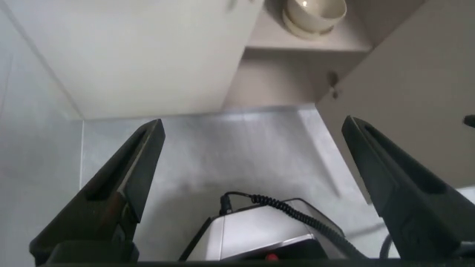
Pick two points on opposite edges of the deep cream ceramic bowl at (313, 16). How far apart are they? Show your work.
Actual size ≈ 13.0 cm
Edges: (287, 16), (344, 16)
Size in pixels = 344 - 287 = 57 px
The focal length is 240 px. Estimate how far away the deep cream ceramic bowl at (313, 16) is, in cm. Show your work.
Depth = focal length × actual size / size in pixels = 240 × 13.0 / 57 = 54.7 cm
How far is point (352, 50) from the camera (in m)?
0.664
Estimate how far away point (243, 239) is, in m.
0.536
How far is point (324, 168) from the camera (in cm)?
94.8
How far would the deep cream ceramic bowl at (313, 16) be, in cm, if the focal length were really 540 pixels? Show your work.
Depth = focal length × actual size / size in pixels = 540 × 13.0 / 57 = 123.2 cm
